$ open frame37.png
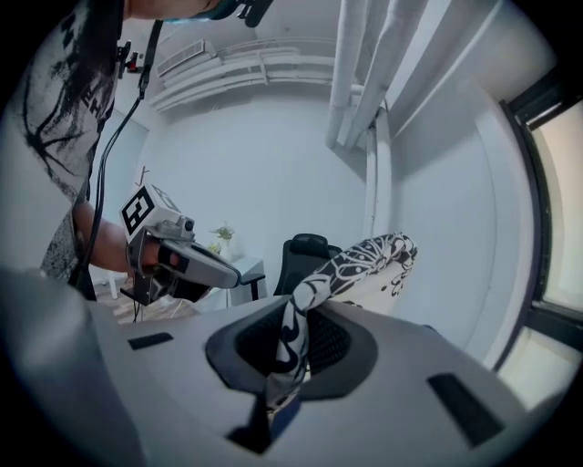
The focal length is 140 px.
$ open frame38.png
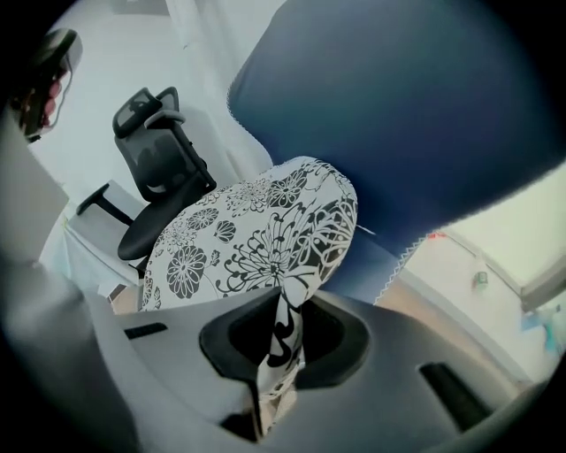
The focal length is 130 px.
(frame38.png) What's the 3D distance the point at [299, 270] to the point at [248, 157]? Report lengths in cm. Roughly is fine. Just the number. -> 69
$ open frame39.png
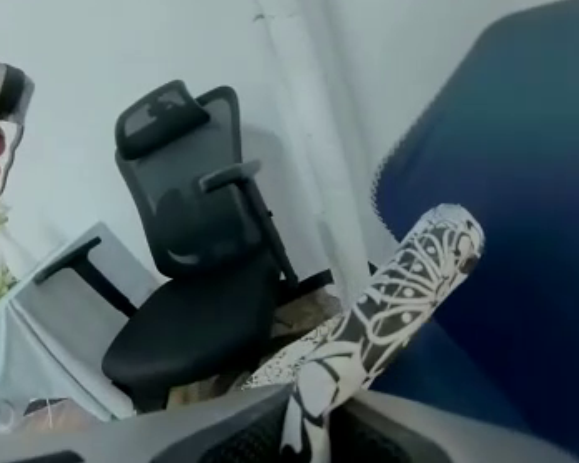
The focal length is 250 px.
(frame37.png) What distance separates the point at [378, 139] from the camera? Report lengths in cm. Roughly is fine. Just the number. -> 73
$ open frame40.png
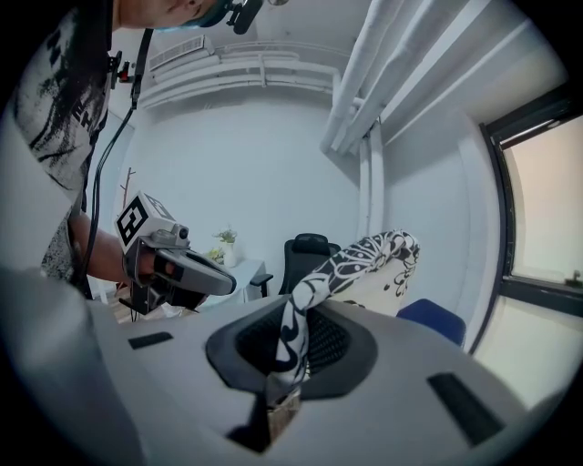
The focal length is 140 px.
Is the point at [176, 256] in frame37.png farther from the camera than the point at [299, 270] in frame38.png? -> Yes
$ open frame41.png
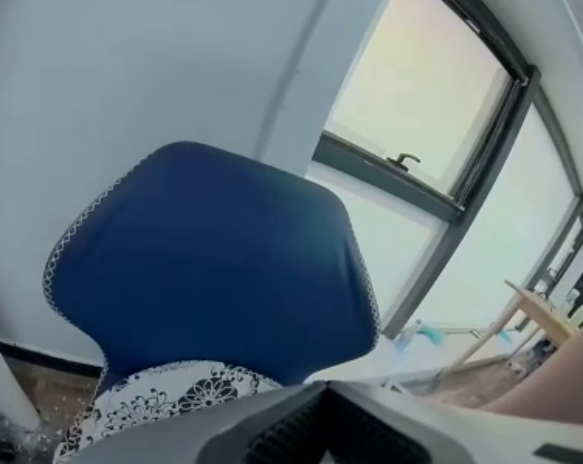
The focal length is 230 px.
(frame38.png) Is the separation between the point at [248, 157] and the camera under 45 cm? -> No
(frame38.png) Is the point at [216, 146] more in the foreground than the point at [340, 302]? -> No
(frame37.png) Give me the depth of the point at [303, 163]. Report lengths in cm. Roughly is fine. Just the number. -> 131
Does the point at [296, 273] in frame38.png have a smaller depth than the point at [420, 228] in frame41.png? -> Yes
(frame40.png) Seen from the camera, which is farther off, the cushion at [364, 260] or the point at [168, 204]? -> point at [168, 204]
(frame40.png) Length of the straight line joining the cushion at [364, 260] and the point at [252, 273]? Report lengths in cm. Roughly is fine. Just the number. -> 100
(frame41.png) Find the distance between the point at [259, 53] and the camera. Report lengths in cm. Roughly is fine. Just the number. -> 38
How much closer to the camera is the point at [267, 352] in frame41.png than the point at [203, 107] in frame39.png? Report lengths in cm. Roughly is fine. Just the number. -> 47
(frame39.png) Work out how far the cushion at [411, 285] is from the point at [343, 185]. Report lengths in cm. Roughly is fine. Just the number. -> 55
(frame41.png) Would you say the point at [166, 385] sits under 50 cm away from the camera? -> Yes
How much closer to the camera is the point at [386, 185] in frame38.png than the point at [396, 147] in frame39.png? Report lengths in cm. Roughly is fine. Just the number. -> 18
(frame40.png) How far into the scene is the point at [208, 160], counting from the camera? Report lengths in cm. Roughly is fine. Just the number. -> 134
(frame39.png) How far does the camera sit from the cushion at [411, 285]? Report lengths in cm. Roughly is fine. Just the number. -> 9
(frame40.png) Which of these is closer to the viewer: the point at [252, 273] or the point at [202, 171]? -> point at [252, 273]
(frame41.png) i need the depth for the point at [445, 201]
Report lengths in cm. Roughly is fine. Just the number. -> 92
